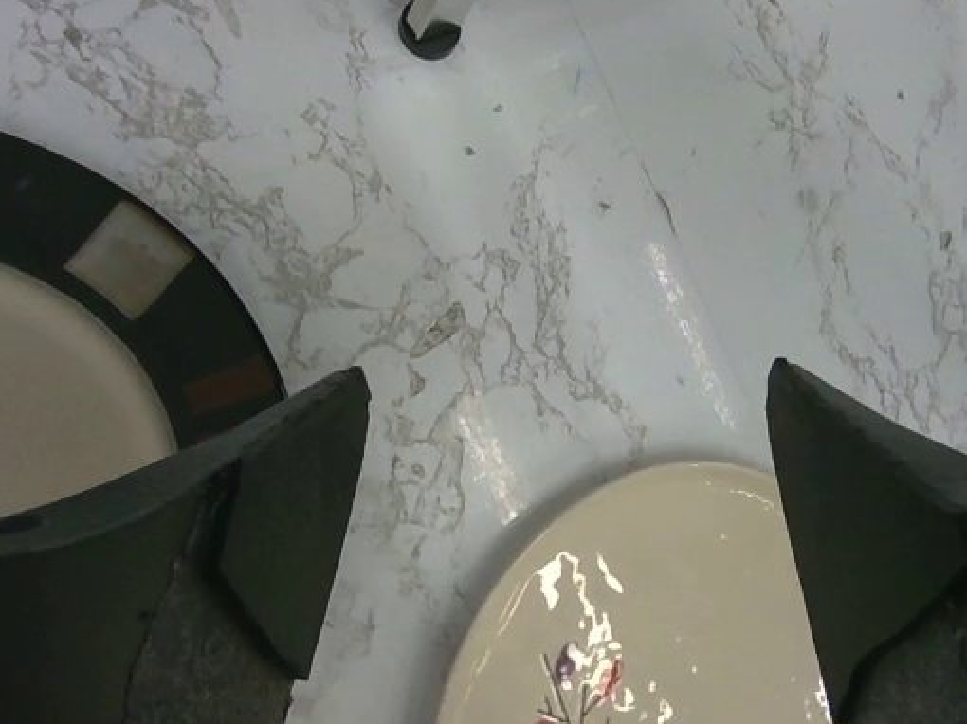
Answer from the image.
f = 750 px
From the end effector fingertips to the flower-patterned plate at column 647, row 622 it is 18.0 centimeters.
